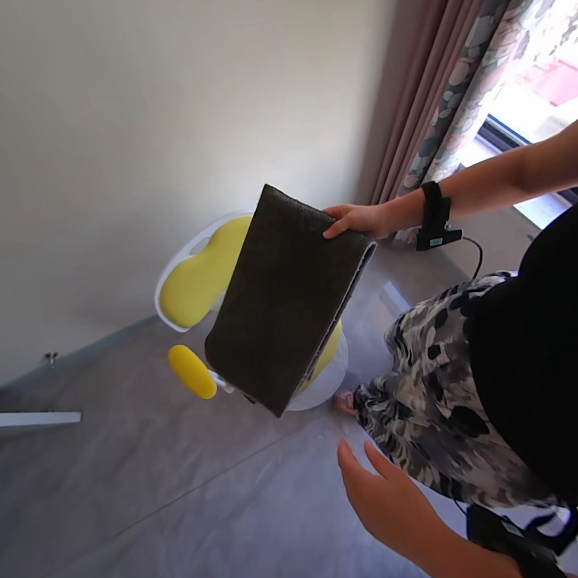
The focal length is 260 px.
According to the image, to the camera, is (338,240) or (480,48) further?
(480,48)

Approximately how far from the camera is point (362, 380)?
3.622 feet

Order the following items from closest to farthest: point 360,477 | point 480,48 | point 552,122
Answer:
point 360,477, point 480,48, point 552,122

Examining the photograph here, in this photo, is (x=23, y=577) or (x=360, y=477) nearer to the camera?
(x=360, y=477)

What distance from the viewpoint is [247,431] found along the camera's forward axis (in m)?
1.036

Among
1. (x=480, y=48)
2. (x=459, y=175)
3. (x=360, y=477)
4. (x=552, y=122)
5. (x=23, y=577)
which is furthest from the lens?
(x=552, y=122)

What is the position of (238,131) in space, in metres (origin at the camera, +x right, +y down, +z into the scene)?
(-0.166, -0.515, 0.846)

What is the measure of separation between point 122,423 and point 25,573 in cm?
44.5

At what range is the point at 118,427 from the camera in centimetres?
105.2

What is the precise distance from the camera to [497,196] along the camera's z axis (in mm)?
354

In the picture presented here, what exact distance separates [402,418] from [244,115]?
0.928 metres

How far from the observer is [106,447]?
1.005 m

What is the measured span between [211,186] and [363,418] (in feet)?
3.434

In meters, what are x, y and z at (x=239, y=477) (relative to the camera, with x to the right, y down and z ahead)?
(-0.187, 0.711, 0.975)

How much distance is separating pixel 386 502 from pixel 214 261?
0.600 meters

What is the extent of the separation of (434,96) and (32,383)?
5.714ft

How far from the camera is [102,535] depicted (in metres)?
0.874

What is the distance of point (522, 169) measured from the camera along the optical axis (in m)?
0.317

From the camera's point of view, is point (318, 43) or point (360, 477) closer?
point (360, 477)

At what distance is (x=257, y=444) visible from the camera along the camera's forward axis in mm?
1019

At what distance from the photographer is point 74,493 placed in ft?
2.955

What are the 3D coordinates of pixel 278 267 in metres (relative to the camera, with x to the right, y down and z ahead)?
(-0.020, -0.040, 0.481)

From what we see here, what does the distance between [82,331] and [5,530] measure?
645 mm
